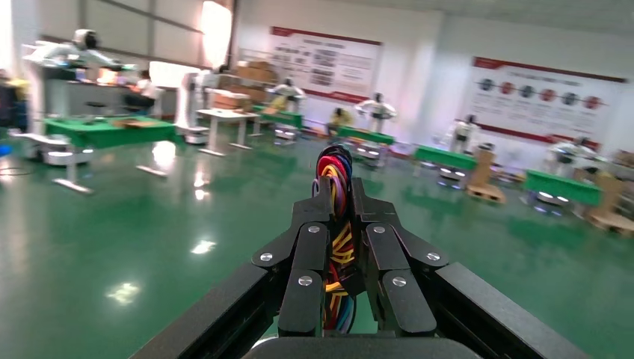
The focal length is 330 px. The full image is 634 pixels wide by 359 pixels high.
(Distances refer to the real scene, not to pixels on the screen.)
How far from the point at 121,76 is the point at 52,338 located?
5.658 m

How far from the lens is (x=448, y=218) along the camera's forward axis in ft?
14.347

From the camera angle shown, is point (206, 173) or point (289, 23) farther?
point (289, 23)

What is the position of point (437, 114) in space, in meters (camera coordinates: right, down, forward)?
(2.567, -1.501, 7.059)

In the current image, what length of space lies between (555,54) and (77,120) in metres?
7.752

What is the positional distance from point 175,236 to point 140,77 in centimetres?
483.9

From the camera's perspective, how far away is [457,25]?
6.559 metres

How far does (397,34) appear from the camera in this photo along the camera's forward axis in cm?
692.1

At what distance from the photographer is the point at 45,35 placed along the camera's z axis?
492.2 cm

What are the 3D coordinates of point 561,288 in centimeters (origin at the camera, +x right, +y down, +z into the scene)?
(224.9, 97.8, 300.4)

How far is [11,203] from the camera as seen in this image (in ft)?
8.930

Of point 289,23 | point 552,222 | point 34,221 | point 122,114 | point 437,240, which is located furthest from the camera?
point 289,23

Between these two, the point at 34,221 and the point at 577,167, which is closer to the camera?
the point at 34,221

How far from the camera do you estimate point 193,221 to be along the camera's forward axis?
295.7 cm

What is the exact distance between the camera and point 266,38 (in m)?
7.814

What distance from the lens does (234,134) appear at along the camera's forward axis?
6.663 m

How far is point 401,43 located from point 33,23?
245.07 inches

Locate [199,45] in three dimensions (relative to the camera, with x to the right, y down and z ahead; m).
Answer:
(-2.731, -3.141, 7.421)

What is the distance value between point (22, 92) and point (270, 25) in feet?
16.787

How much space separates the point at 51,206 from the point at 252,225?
172.7cm

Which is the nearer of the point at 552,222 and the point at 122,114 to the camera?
the point at 552,222

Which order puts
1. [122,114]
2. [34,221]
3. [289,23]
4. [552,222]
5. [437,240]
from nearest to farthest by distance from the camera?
[34,221] < [437,240] < [552,222] < [122,114] < [289,23]

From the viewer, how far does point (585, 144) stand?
21.002 feet
